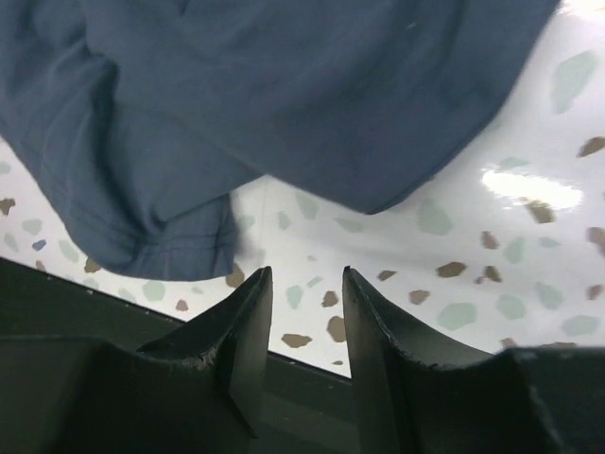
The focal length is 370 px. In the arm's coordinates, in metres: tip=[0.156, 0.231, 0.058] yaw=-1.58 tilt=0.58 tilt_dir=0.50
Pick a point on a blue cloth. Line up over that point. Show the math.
Blue cloth: at (144, 108)
Spot straight below the gripper: (336, 233)
Offset right in the picture ≈ -0.099 m
Offset up in the picture ≈ 0.062 m
Picture right, in the arm's axes = (cos(yaw), sin(yaw)) = (cos(-1.58), sin(-1.58)) = (-0.009, -1.000)
Picture up, in the arm's axes = (-sin(yaw), cos(yaw)) = (1.000, -0.009)
Move = offset right * picture right + offset up * picture up = -0.099 * (-0.009, -1.000) + 0.062 * (1.000, -0.009) = (0.063, 0.098) m
New position = tip + move = (0.156, 0.231) + (0.063, 0.098) = (0.219, 0.329) m
Length of the move = sqrt(0.063^2 + 0.098^2) = 0.117 m
Lined up before moving (within 0.02 m)? 0.117 >= 0.02, so no
